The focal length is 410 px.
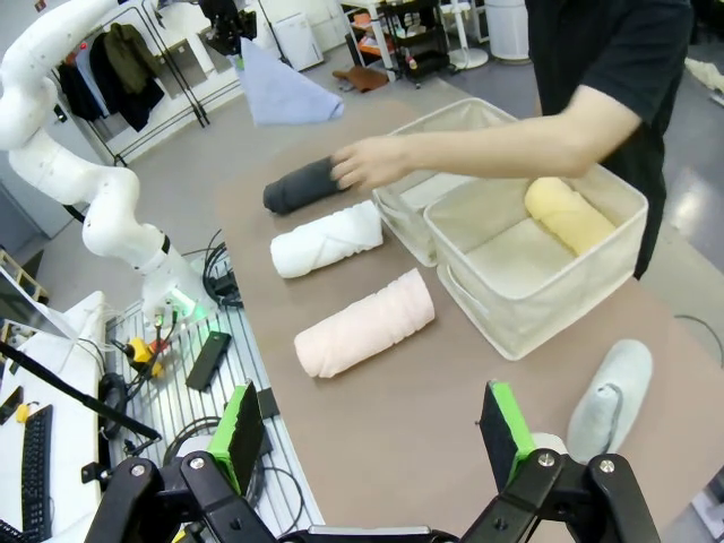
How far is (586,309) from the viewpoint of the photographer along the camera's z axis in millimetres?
554

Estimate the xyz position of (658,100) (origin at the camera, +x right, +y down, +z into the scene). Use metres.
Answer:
(0.388, -0.236, 0.402)

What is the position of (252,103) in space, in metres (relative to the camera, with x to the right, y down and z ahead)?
(-0.208, -0.334, 0.713)

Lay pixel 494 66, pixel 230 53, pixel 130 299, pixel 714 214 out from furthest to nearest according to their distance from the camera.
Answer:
pixel 494 66 > pixel 130 299 > pixel 714 214 > pixel 230 53

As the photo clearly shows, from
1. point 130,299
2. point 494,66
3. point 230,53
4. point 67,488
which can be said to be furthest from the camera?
point 494,66

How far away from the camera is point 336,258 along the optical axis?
751mm

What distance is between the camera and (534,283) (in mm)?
621

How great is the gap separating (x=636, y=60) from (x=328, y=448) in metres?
0.682

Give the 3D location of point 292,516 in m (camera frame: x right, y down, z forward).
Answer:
(-0.125, 0.420, 0.643)

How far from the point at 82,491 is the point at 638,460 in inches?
41.94

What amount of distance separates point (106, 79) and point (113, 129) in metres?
0.603

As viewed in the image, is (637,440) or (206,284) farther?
(206,284)

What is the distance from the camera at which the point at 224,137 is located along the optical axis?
3.337m

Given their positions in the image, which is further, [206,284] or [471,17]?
[471,17]

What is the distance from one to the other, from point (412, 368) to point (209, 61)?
4.075 m

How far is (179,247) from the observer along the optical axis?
2.547m

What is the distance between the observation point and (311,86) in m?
0.682

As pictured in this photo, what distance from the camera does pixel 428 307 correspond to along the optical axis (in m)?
0.596

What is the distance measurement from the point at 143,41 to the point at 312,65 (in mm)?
1750

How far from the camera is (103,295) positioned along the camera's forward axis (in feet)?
3.768

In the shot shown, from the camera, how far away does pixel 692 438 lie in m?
0.395

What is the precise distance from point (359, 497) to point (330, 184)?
0.633 metres

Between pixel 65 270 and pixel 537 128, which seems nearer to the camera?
pixel 537 128
